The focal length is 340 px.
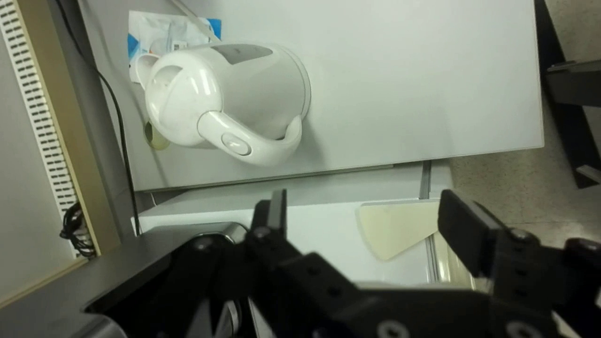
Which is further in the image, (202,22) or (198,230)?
(202,22)

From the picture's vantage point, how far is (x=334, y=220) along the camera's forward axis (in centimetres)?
45.9

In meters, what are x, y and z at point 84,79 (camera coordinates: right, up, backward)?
(-0.449, 0.189, -0.716)

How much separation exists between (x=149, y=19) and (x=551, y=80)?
106.1 centimetres

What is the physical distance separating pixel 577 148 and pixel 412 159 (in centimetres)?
86.2

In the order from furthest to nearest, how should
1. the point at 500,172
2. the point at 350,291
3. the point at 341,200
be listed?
the point at 500,172 > the point at 341,200 > the point at 350,291

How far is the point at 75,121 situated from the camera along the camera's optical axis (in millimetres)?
650

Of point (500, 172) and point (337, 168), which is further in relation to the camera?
point (500, 172)

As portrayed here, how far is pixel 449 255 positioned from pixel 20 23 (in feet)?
2.494

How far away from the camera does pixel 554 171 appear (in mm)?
1138

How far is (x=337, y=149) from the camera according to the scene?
0.584 meters

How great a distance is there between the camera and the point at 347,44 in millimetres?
542

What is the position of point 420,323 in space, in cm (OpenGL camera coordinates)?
(2.9, -3.7, -8.4)

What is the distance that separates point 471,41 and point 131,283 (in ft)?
1.747

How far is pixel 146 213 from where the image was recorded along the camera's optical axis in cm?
62.2

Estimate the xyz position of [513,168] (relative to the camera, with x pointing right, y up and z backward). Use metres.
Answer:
(0.731, 0.005, -1.184)

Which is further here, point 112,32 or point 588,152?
point 588,152

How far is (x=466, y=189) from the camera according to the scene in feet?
4.117

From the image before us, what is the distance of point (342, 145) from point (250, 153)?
0.238 meters

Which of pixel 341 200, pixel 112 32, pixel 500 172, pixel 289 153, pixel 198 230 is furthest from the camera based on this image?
pixel 500 172

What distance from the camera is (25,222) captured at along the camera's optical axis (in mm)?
603

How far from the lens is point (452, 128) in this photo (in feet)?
1.676

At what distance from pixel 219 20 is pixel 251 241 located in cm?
59.2
